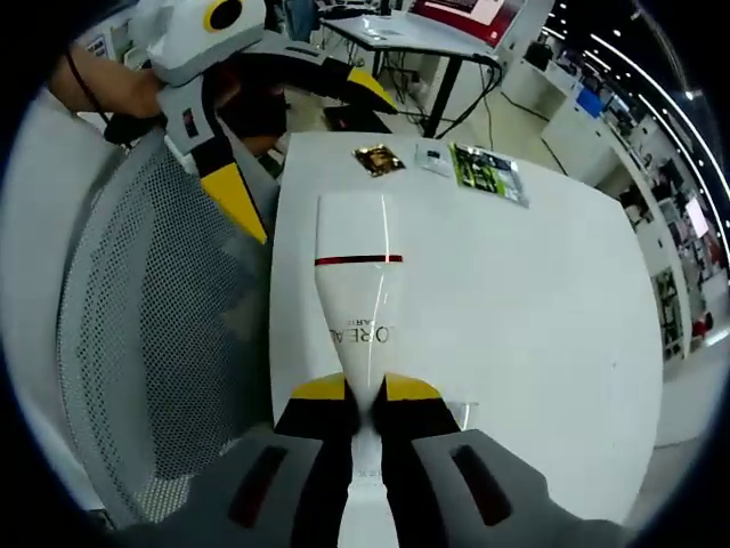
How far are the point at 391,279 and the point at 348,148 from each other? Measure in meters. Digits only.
0.31

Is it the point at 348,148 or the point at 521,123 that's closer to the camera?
point at 348,148

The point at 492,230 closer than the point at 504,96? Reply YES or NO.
YES

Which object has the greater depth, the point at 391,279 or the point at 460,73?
point at 460,73

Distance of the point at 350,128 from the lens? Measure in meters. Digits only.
1.33

